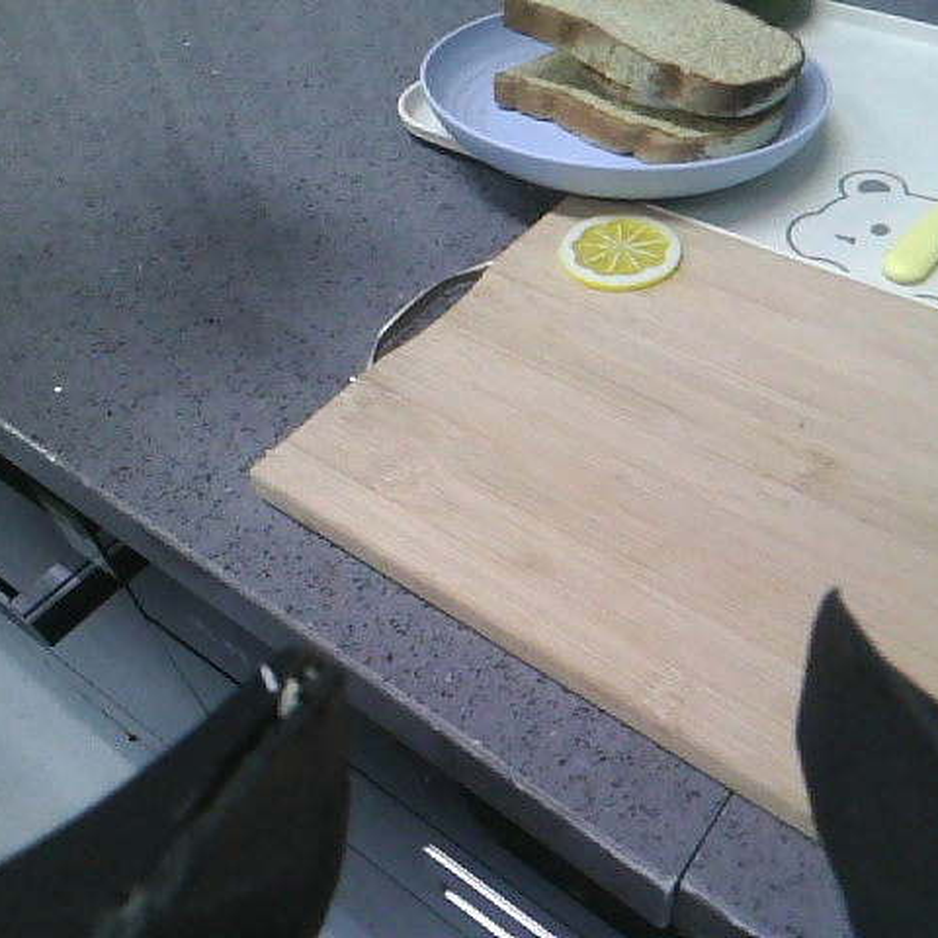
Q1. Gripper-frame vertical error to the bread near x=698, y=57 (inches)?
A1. The up/down offset of the bread near x=698, y=57 from the tool axis, in the gripper's own frame, is 3.3 inches up.

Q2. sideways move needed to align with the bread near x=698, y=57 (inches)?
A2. Something like 2.8 inches right.

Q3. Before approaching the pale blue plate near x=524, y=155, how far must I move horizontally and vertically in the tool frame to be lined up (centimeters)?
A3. Shift 1.7 centimeters left and 3.9 centimeters up.

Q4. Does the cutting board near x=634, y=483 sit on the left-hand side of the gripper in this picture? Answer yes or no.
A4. no

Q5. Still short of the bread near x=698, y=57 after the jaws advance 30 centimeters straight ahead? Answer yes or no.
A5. yes

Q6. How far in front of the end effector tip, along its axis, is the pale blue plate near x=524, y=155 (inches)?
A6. About 15.6 inches.

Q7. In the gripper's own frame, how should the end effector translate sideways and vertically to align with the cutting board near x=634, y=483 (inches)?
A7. It's 1.1 inches right and 2.8 inches down in the gripper's frame.

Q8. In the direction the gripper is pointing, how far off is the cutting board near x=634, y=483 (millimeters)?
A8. Roughly 243 millimeters ahead of the tips.

